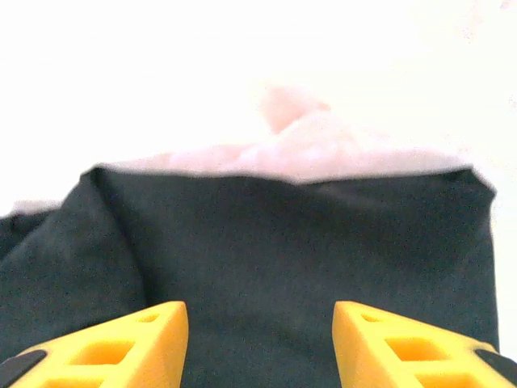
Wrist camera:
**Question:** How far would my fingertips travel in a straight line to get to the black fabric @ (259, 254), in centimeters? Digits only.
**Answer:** 6.0

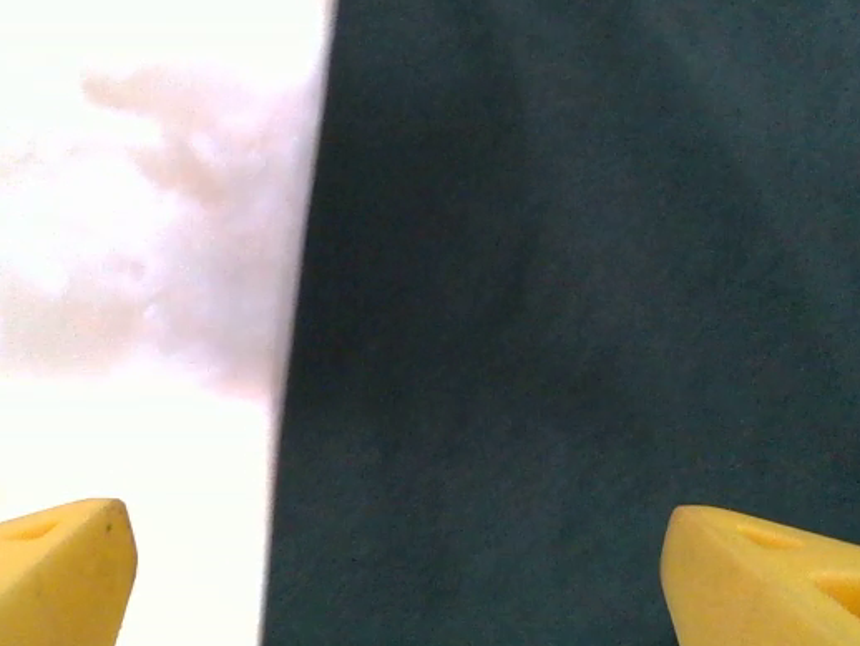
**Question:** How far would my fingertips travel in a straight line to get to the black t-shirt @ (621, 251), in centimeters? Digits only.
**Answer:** 14.0

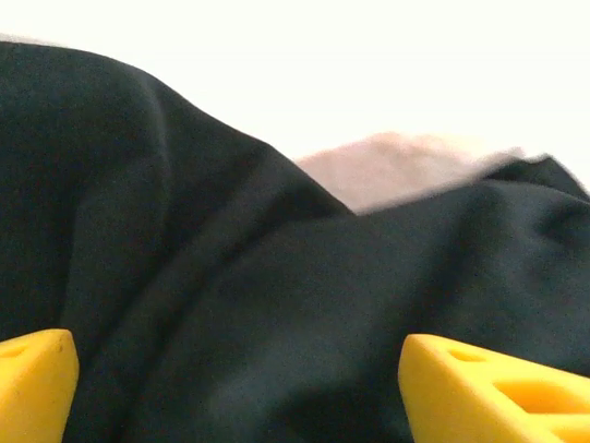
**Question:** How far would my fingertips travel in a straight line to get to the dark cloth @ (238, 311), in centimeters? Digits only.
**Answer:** 2.8

